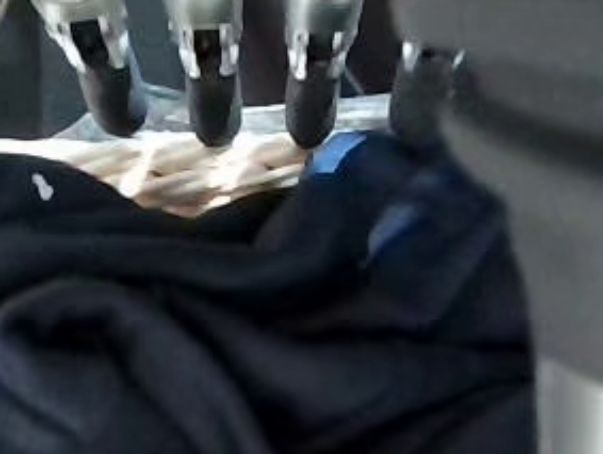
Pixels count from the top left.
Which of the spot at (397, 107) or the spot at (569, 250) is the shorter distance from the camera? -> The spot at (569, 250)
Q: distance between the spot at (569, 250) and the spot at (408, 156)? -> ~4.0 in
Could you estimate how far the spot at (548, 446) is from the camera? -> ~3.2 in
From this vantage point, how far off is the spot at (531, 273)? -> ~2.7 in
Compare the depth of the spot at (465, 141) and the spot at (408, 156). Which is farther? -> The spot at (408, 156)
